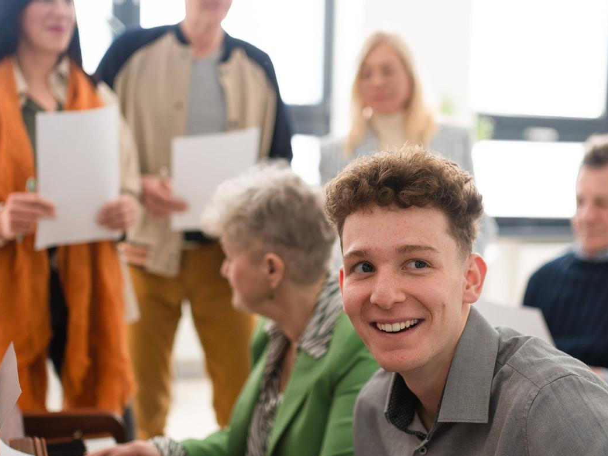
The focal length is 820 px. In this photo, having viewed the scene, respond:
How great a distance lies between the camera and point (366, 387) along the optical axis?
1303 mm

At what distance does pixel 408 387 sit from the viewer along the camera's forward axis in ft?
3.89

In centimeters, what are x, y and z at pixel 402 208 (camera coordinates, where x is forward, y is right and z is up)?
(108, 13, 3)

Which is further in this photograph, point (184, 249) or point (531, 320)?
point (184, 249)

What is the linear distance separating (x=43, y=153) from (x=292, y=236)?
699 mm

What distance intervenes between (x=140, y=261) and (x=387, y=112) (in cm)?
100

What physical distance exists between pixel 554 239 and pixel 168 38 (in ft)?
11.5

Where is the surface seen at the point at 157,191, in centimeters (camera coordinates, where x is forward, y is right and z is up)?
(243, -43, 11)

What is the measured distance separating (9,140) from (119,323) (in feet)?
1.74

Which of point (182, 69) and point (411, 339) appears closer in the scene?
point (411, 339)

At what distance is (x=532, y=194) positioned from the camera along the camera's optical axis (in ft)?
18.3

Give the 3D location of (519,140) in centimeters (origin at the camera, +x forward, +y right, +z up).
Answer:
(555, 148, 60)

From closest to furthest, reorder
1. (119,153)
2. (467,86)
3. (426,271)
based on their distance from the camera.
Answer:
1. (426,271)
2. (119,153)
3. (467,86)

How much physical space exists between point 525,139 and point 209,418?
9.56ft

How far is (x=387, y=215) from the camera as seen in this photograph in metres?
1.09

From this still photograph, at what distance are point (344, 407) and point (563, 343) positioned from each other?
35.8 inches

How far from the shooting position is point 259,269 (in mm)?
1675

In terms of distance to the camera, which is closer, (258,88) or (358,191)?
(358,191)

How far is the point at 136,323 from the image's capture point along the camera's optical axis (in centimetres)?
261

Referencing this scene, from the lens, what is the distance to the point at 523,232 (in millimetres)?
5379

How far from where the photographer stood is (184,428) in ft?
12.8

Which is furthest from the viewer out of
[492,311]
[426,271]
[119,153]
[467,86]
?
[467,86]

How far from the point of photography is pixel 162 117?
8.43 ft
